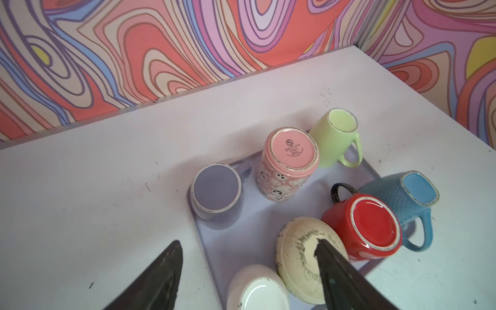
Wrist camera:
Q1. Quick one: fingertip distance to the lavender mug seen at (216, 192)?
A1. 16.7 centimeters from the fingertips.

Q2. Lateral offset direction of the pink mug seen at (287, 163) relative to the TCP: left or right?
A2. Looks like right.

Q3. How far forward along the gripper's axis does the pink mug seen at (287, 163) sit relative to the gripper's fingertips?
A3. The pink mug seen at (287, 163): 15.6 centimeters.

